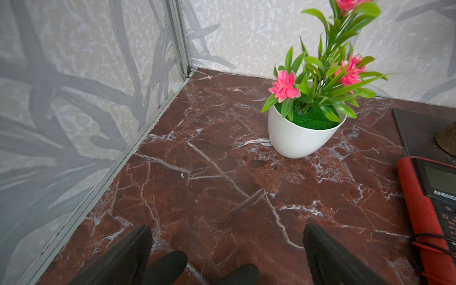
<question>Compute the x-y correction (gripper frame, no approach) needed to point the gripper at the small potted plant. (in inches) Return JSON. Count left and up as positive.</question>
<answer>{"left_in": -4.2, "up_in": 1.9}</answer>
<question>Tell me whether the jaws would still fall short of the small potted plant once pushed 2 inches along their axis. Return JSON.</question>
<answer>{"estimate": true}</answer>
